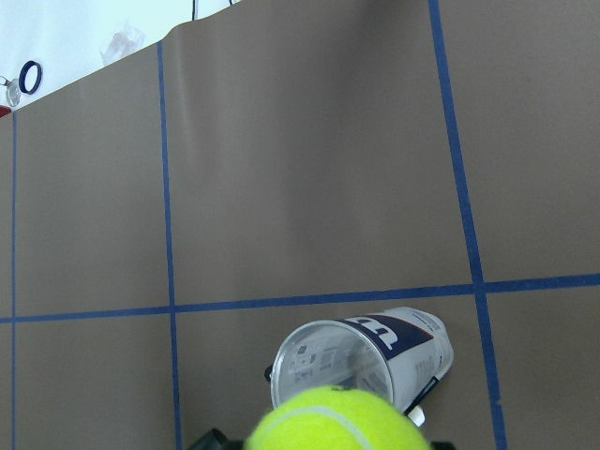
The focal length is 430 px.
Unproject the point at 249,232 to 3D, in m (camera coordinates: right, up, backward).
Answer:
(-0.064, -0.012, -0.549)

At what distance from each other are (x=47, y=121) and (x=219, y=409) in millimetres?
606

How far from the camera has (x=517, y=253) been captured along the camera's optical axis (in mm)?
399

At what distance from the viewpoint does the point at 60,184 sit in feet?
2.48

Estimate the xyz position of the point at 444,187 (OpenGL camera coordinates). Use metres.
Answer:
(0.145, 0.037, -0.435)

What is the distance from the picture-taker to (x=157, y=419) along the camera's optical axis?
1.974 feet

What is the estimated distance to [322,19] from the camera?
51.9 cm

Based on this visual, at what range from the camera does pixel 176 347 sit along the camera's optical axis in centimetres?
59.6

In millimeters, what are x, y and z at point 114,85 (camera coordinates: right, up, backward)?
(-301, 224, -702)

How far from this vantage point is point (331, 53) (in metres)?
0.51

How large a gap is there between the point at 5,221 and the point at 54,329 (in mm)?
258

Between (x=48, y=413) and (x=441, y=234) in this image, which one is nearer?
(x=441, y=234)

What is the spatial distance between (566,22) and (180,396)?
613 mm

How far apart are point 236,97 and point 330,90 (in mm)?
139

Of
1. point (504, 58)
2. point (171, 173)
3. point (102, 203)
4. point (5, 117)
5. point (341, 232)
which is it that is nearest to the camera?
point (504, 58)

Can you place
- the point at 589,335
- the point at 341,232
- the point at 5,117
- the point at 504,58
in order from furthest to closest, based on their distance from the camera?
1. the point at 5,117
2. the point at 341,232
3. the point at 504,58
4. the point at 589,335

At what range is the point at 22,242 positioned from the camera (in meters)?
0.80

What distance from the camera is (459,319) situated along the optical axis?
0.42m

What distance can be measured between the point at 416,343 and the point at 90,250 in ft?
1.89

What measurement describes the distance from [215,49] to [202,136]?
0.402 feet

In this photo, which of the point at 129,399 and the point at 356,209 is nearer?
the point at 356,209

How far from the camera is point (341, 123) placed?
0.50 m
